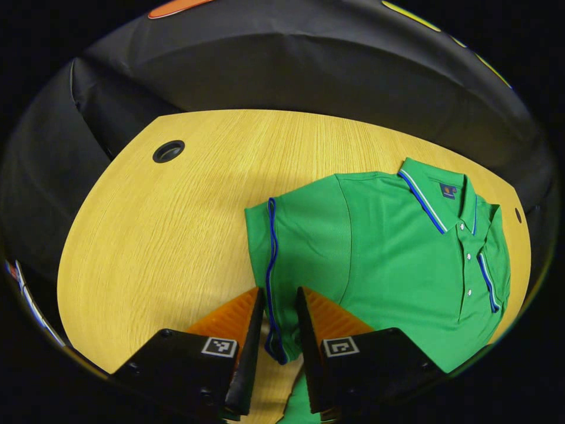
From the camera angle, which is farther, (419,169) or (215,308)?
(419,169)

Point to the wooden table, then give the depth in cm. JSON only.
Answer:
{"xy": [173, 224], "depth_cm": 17.1}

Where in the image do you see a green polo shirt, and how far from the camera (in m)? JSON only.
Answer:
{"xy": [396, 253], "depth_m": 0.152}

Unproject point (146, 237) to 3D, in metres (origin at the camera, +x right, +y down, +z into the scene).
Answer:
(-0.145, 0.029, 0.161)

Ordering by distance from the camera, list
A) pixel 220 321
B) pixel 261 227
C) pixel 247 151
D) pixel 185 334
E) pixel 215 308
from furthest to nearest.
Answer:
pixel 247 151 > pixel 261 227 > pixel 215 308 > pixel 220 321 > pixel 185 334

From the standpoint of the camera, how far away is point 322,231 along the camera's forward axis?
0.550ft

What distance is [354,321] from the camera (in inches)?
3.37

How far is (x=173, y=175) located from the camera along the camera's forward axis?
0.685 ft

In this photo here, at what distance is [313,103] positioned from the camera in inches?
10.70

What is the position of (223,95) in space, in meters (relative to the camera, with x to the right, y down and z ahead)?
(-0.108, -0.244, 0.272)

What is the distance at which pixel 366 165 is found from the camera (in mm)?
219

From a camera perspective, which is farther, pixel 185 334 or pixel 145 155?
pixel 145 155

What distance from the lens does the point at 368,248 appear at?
156mm

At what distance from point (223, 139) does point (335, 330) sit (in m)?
0.278

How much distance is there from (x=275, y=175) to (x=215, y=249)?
0.362ft

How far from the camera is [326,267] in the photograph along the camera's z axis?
150mm

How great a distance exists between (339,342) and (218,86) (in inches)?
15.67

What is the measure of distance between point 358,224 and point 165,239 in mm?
191

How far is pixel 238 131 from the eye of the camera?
0.839ft
